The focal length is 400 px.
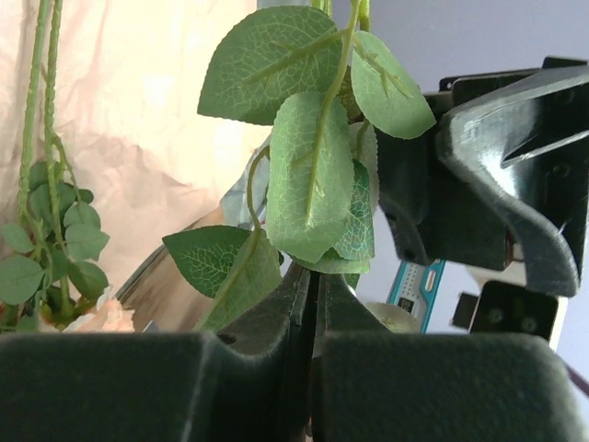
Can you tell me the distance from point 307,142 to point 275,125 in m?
0.010

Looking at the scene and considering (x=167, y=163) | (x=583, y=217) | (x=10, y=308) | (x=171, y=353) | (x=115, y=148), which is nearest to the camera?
(x=171, y=353)

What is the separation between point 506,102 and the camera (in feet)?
0.395

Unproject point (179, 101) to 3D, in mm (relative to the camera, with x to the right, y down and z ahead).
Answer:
(-120, -126, 434)

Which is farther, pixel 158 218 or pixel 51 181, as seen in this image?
pixel 158 218

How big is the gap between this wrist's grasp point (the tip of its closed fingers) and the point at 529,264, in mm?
100

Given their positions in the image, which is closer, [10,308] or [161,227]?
[10,308]

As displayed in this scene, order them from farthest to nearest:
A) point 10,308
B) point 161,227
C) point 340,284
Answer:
point 161,227
point 10,308
point 340,284

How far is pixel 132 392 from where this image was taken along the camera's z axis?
0.032 meters

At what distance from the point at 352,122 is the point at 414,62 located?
72.4 cm

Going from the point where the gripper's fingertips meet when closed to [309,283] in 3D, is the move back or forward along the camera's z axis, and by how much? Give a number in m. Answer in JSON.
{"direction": "back", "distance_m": 0.033}

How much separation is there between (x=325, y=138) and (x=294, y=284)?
0.043m

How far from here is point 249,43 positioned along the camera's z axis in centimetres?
11.4

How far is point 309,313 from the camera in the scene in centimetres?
9.6

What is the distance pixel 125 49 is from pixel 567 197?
1.165 feet

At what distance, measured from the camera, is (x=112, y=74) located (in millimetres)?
351

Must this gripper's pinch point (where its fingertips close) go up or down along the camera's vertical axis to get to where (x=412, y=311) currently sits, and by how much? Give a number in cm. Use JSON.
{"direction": "down", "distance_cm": 7.3}

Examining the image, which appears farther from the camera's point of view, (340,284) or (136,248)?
(136,248)

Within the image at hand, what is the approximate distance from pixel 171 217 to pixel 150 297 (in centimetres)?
10.1

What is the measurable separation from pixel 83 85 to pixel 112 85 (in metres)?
0.029

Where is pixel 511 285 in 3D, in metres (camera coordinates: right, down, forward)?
(0.128, 0.038, 0.224)

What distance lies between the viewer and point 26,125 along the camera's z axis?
0.296 m

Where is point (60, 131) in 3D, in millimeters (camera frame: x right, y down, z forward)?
(-179, -69, 323)

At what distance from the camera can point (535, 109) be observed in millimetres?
137

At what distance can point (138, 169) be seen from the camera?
40.9 centimetres

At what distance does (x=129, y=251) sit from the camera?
0.444m

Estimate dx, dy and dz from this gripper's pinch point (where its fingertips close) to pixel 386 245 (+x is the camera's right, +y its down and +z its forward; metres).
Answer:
(0.157, 0.026, 0.560)
